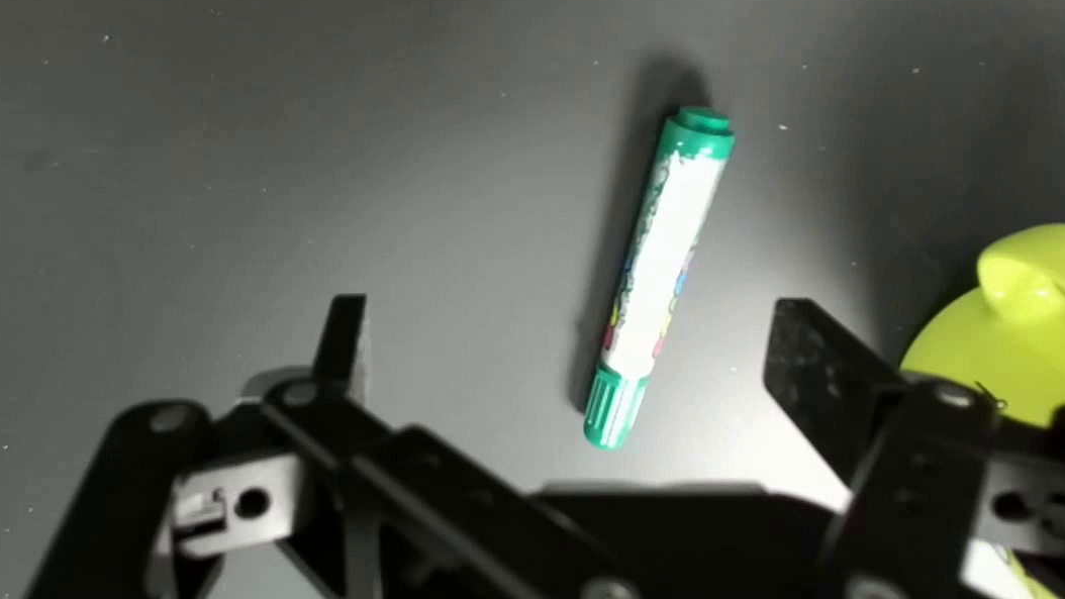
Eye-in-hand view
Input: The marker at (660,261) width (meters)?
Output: 0.019 m.
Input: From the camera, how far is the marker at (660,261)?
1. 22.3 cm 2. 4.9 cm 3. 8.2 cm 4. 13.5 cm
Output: 1.
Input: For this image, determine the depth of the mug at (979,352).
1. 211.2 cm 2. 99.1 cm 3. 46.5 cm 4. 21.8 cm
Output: 4.
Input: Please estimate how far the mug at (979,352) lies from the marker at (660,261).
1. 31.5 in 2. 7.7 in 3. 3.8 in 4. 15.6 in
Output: 3.
